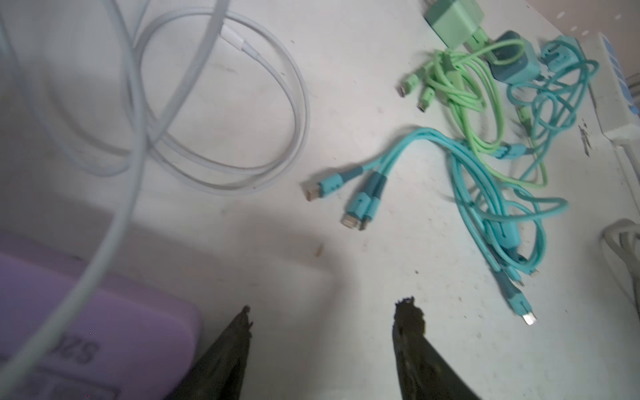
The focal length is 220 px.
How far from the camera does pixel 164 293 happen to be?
8.8 cm

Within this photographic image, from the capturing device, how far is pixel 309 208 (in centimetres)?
12.4

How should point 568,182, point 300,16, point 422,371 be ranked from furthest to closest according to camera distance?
point 568,182, point 300,16, point 422,371

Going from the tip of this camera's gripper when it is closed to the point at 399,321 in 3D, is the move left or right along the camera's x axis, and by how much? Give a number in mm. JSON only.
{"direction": "right", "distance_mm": 32}

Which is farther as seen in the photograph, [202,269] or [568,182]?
[568,182]

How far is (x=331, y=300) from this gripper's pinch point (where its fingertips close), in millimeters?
23

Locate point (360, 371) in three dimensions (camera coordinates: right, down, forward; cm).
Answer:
(2.1, 8.3, 11.4)

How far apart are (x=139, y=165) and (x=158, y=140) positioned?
0.044 ft

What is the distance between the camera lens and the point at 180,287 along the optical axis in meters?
0.092

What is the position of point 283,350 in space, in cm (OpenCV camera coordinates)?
(-1.6, 6.6, 10.2)

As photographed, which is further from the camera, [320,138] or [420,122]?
[420,122]

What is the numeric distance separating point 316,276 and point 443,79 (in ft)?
0.557

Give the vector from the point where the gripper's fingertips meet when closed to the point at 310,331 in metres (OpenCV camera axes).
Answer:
(-0.003, 0.011, 0.014)

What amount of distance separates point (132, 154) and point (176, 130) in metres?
0.020

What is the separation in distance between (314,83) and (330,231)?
0.294ft

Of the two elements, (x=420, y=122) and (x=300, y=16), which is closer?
(x=300, y=16)

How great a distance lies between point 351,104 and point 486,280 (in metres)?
0.156

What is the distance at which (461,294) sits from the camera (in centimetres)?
15.4

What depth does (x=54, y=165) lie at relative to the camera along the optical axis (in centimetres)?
8.6

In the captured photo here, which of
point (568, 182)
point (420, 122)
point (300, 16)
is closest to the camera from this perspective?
point (300, 16)

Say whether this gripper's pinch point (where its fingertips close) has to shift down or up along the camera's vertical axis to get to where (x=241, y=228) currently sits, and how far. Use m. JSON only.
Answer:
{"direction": "up", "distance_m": 0.036}

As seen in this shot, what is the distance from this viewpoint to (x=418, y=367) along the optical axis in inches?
2.76

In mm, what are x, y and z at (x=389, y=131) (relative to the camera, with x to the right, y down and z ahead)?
(51, -43, 163)

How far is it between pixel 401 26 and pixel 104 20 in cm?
21.0

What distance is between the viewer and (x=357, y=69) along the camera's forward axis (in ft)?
0.541

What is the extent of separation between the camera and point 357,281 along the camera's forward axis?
12.5 cm

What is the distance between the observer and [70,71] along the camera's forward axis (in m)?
0.095
